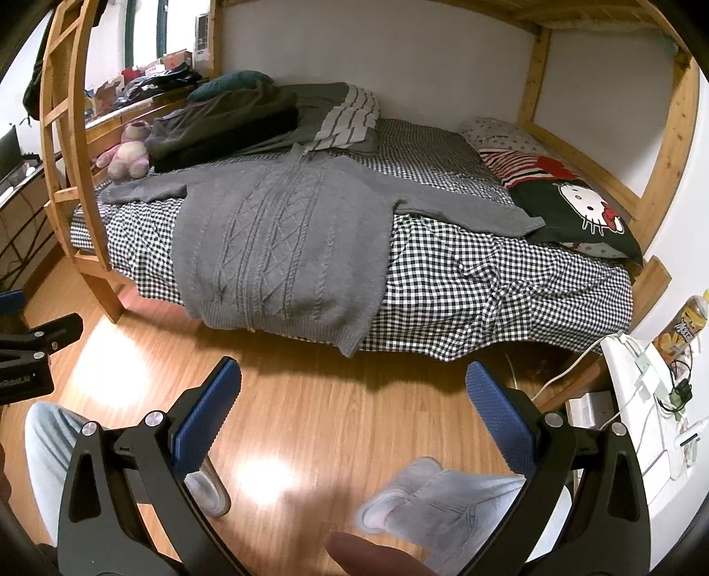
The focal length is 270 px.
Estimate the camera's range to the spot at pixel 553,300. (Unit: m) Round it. 0.53 metres
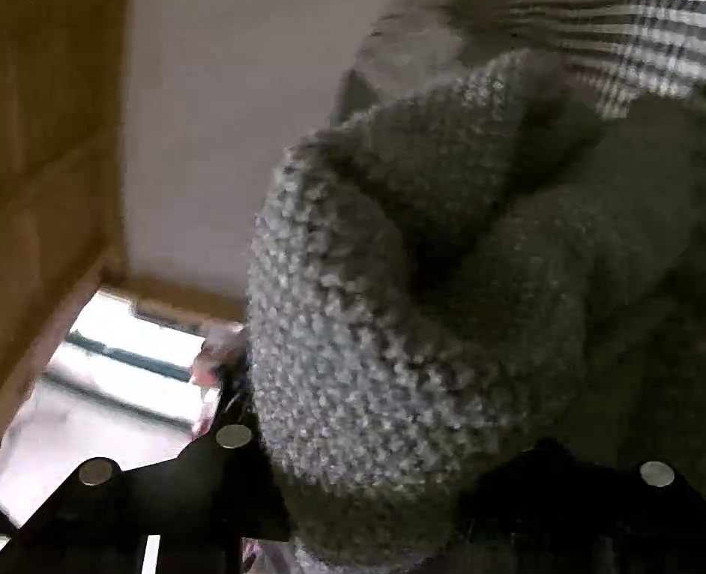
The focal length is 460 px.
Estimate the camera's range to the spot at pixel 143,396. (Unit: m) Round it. 2.34 metres
